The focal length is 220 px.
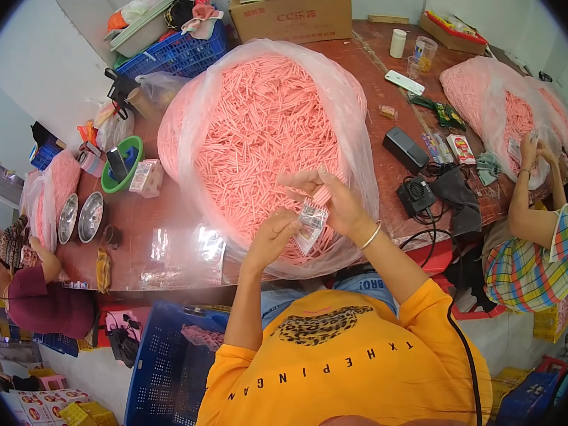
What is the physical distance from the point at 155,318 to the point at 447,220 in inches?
39.27

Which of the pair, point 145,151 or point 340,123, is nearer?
point 340,123

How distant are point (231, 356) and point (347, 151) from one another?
1.555ft

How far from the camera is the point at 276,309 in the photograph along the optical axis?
0.567m

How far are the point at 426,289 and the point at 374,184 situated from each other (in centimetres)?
24.3

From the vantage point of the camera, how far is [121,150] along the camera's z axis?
24.00 inches

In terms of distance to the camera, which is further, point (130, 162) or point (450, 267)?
point (450, 267)

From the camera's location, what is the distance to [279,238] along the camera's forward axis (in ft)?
1.209

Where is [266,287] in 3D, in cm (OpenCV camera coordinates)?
(-5.1, 22.0, 61.9)

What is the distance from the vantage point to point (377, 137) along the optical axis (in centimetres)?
54.6

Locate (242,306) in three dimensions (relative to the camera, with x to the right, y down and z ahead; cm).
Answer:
(-7.6, 16.9, 36.4)

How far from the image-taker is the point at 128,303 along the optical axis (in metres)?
1.184

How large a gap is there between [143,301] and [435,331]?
164.8cm

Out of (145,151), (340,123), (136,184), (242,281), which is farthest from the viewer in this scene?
(145,151)

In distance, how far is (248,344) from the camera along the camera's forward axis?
35.8cm

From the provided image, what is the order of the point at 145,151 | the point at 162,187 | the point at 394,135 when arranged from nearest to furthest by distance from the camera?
the point at 394,135 → the point at 162,187 → the point at 145,151

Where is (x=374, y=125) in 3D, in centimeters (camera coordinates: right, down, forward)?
(26.6, -25.7, 56.4)

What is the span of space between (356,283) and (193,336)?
27.73 inches

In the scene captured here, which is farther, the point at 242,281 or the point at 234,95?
the point at 234,95

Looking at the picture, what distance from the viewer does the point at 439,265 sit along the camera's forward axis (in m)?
0.625

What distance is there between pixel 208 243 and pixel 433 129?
0.743m

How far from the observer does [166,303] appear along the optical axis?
0.681m

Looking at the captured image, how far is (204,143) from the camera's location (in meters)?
0.504
